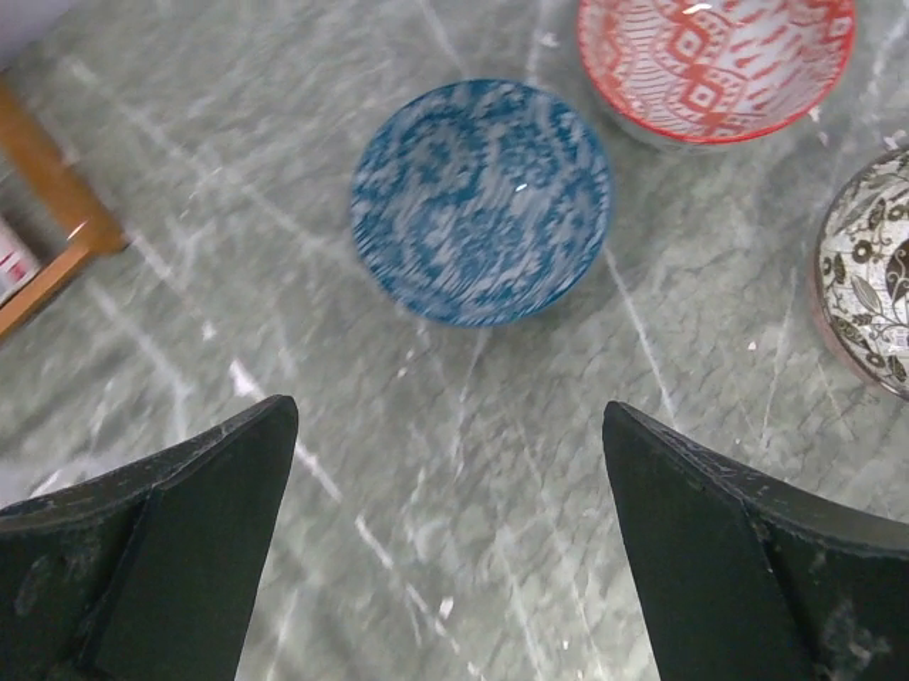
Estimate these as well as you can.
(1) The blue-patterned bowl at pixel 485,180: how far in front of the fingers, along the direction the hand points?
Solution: Close to 17.6 cm.
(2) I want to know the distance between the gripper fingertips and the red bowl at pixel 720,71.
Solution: The gap is 25.7 cm.
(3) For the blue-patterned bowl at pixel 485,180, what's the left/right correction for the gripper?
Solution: Estimate: 1.4 cm to the right.
